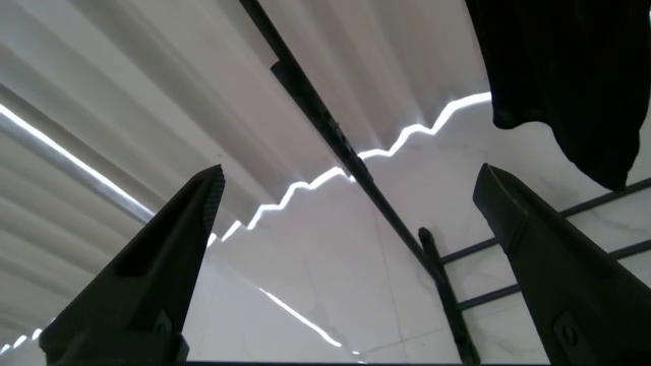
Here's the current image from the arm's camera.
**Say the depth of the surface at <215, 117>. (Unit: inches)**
Relative to the camera, the surface at <215, 117> sits at a depth of 41.0 inches.

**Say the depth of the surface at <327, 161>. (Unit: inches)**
Relative to the camera, the surface at <327, 161> sits at a depth of 48.7 inches.

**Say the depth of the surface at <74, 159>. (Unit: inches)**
Relative to the camera, the surface at <74, 159> sits at a depth of 44.3 inches.

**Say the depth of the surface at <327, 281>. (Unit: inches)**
Relative to the camera, the surface at <327, 281> sits at a depth of 42.9 inches.

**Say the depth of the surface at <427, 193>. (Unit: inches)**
Relative to the camera, the surface at <427, 193> sits at a depth of 43.1 inches.

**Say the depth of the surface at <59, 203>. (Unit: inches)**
Relative to the camera, the surface at <59, 203> sits at a depth of 49.4 inches.

